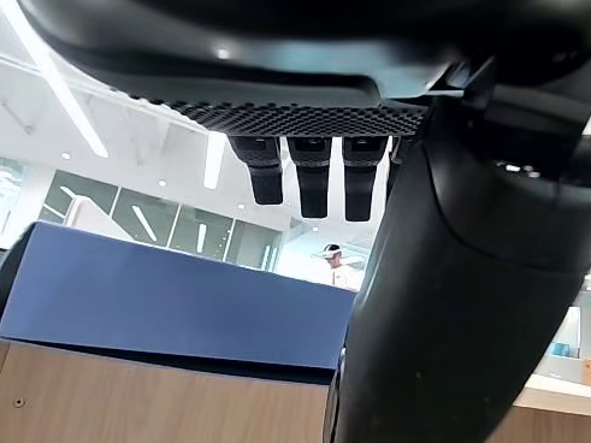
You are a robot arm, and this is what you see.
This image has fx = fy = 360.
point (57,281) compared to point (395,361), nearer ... point (395,361)
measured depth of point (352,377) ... 82 millimetres
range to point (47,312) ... 126 millimetres
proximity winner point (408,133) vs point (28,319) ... point (408,133)
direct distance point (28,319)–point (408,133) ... 125 millimetres
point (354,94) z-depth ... 62 millimetres
